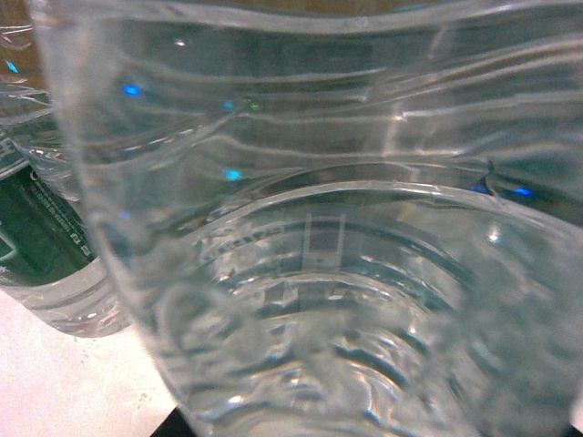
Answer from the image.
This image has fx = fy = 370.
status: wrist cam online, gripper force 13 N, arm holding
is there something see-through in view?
Yes, there is

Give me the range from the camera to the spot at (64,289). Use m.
0.166 meters.

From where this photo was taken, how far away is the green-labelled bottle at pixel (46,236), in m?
0.144 meters.

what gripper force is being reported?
The reported gripper force is 13 N.

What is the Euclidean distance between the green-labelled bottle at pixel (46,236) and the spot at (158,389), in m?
0.095 meters.

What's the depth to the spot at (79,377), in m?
0.194 meters.

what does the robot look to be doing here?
Probably reaching for or holding a clear container

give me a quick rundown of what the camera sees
A clear, ridged plastic or glass container fills most of the view, very close to the camera. Behind it on the left is another clear container with a dark green label, on a pale surface. Small blue reflections show on the clear material, and there are dark shapes along the bottom edge.

